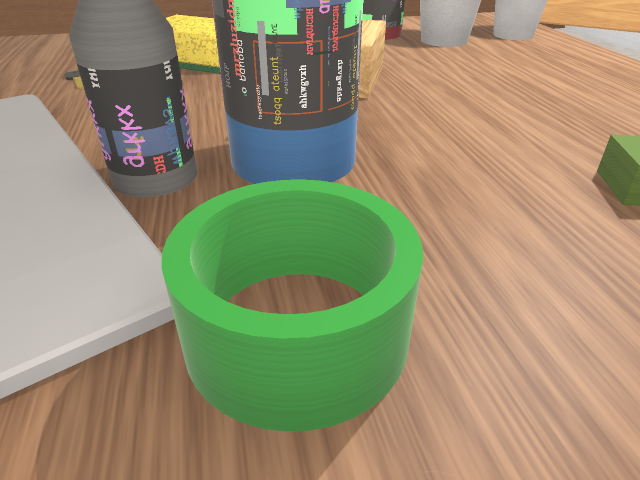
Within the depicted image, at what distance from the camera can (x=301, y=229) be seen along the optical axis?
0.728 ft

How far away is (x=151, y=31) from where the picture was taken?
25.2 centimetres

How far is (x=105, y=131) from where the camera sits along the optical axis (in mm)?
275

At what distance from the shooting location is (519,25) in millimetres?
600

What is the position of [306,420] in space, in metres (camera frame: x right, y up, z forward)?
(-0.005, -0.062, 0.165)

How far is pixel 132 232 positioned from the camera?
0.246 meters

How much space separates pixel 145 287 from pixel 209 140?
182 mm

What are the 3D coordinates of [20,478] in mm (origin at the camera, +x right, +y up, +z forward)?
(-97, -77, 155)

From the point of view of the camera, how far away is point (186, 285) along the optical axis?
0.522 feet

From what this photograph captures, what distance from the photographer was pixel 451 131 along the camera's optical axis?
1.246ft

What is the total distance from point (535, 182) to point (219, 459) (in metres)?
0.258

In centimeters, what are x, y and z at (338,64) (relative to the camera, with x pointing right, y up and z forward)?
(1.0, 9.9, 27.0)

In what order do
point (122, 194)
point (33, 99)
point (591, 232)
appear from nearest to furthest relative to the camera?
point (591, 232), point (122, 194), point (33, 99)

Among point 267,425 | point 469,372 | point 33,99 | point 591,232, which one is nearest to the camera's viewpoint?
point 267,425

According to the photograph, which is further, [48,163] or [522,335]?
[48,163]

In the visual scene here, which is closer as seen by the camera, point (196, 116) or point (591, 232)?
point (591, 232)

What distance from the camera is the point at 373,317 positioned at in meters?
0.147

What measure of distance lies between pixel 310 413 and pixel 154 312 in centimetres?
8.2

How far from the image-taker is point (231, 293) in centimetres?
22.3

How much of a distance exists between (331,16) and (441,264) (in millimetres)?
142

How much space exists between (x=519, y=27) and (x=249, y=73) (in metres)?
0.476

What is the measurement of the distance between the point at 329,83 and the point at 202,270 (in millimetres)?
140

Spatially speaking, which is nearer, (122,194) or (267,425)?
(267,425)
